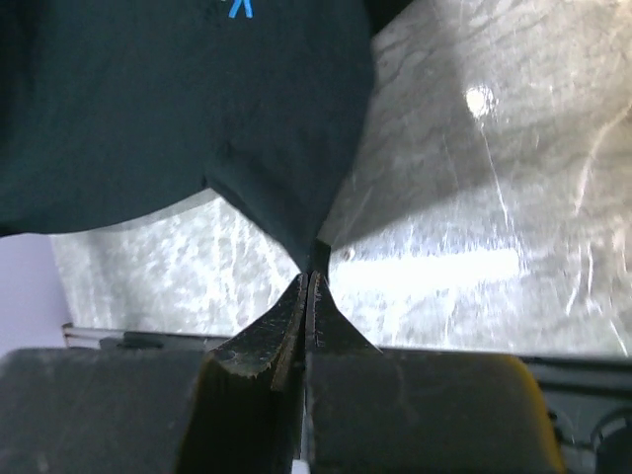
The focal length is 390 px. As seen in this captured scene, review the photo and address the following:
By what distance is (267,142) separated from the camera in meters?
0.316

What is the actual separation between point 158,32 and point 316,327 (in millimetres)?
378

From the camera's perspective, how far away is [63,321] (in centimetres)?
76.7

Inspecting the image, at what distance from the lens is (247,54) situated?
0.308m

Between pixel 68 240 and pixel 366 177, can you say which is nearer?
pixel 366 177

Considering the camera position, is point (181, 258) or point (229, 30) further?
point (181, 258)

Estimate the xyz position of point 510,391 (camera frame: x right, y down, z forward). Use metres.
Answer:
(0.015, 0.013, 0.031)

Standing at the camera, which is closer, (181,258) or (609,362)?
(609,362)

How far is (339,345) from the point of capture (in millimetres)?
81

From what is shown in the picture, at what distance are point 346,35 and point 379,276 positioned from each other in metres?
0.170

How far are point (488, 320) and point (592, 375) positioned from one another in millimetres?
60

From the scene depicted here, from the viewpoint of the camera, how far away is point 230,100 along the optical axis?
1.083 feet

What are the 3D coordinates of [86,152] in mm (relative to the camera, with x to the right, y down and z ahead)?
(-280, -97, 452)

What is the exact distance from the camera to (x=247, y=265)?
0.378 meters

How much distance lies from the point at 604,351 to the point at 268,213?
0.776 feet

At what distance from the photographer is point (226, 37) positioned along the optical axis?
1.041 ft

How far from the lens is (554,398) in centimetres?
21.9
